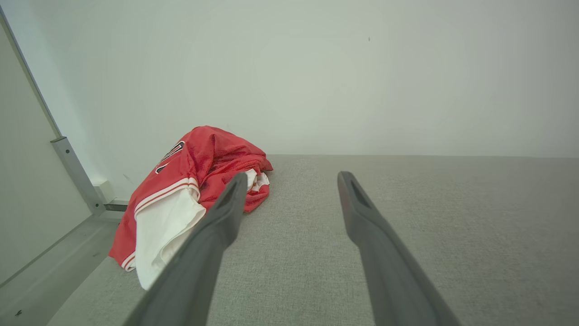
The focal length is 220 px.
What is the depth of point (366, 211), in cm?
8.5
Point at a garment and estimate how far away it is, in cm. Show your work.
Location: (179, 190)
Edge pixels: (125, 270), (248, 142)
Size in pixels = sqrt((248 - 125)^2 + (270 - 142)^2) = 178 px
Physical size ≈ 24.7 cm
Distance from the camera = focal length * physical size / size in pixels = 220 * 24.7 / 178 = 30.5 cm
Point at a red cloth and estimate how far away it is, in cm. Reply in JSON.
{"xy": [210, 155], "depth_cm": 32.8}
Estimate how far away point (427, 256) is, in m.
0.250
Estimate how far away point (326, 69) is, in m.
0.591
